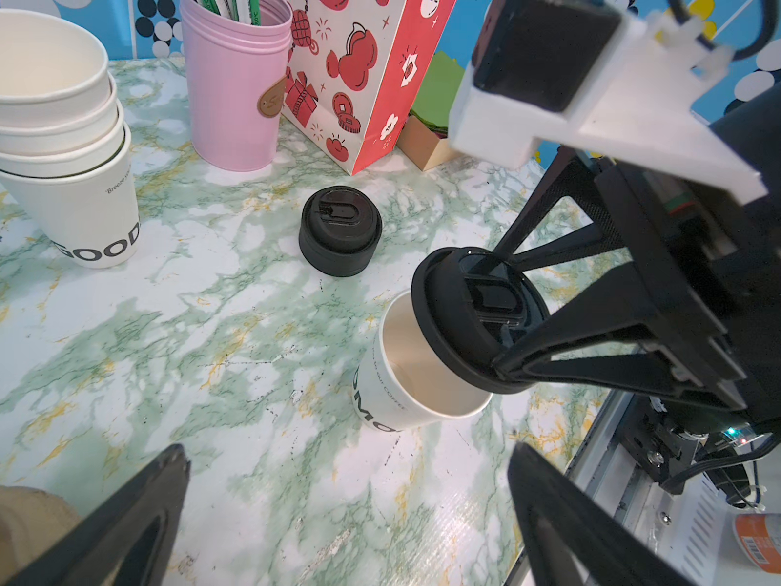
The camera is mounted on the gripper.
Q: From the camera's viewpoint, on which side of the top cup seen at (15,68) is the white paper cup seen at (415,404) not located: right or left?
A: left
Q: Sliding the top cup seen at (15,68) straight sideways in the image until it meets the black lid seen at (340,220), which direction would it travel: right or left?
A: right
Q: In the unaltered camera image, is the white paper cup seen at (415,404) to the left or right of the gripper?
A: right
